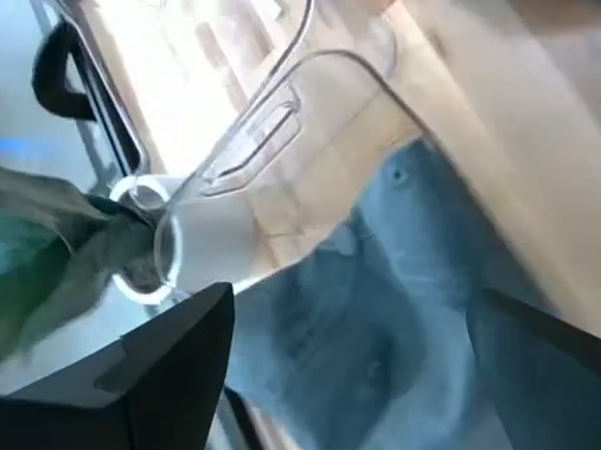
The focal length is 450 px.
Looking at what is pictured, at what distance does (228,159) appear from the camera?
0.25 metres

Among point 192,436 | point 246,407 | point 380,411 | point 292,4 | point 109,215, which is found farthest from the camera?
point 246,407

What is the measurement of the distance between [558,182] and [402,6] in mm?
146

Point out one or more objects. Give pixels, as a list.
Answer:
- hat [406, 289]

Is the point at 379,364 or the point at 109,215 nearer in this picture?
the point at 379,364

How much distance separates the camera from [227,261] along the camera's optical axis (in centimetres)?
35.5

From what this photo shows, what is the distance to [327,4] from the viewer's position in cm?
31.8

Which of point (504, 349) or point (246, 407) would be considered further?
point (246, 407)

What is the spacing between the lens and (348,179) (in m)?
0.32

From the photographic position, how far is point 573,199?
0.23 m

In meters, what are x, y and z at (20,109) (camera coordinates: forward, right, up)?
(2.718, -1.653, 0.686)

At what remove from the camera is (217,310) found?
9.0 centimetres

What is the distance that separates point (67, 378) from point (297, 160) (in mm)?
290

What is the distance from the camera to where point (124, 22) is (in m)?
0.47

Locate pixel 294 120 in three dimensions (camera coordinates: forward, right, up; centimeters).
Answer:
(34.3, -0.4, 7.9)

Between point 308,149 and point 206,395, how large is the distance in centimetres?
26.5

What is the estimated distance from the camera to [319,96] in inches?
12.86

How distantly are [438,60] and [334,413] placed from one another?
0.21 m
